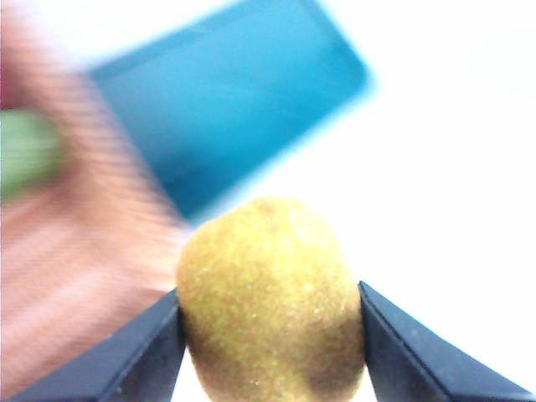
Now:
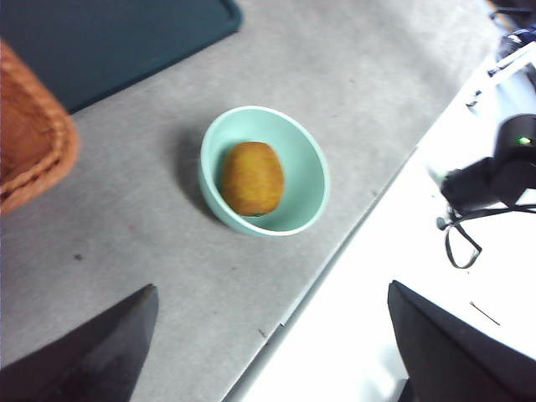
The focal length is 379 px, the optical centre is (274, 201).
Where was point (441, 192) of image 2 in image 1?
out of view
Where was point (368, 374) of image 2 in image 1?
out of view
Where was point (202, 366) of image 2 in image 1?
out of view
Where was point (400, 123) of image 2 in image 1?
out of view
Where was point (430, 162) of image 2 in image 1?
out of view
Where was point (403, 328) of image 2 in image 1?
on the gripper
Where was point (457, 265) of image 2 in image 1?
out of view
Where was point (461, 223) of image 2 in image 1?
out of view
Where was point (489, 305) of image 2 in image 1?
out of view
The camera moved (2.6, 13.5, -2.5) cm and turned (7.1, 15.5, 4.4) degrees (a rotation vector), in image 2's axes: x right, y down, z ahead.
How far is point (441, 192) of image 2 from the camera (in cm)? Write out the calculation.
Same point in image 1: out of view, so can't triangulate
Depth ≈ 51.4 cm
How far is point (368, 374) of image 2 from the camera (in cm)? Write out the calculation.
Same point in image 1: out of view, so can't triangulate
Depth ≈ 36.2 cm
